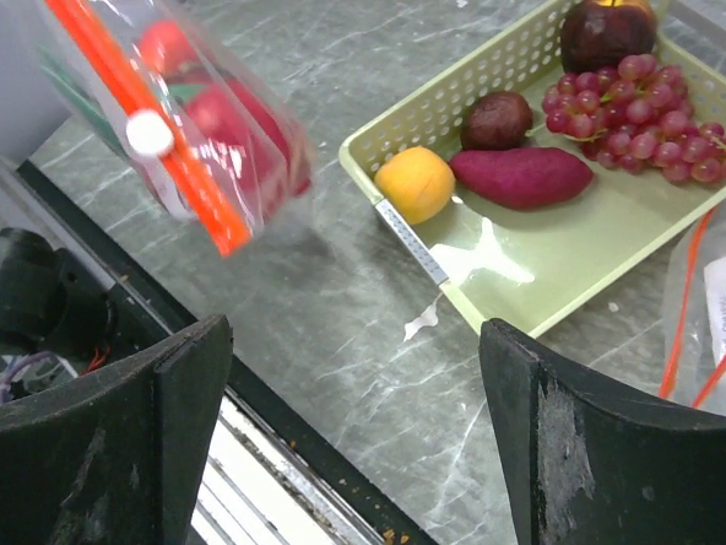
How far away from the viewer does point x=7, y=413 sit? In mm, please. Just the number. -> 78
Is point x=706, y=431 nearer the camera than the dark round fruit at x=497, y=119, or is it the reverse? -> point x=706, y=431
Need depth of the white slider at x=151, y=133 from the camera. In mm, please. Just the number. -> 173
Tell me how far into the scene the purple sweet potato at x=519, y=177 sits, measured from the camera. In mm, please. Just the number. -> 382
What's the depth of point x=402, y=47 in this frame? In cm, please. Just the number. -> 51.3
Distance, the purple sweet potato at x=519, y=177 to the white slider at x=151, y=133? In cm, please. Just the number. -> 29.1
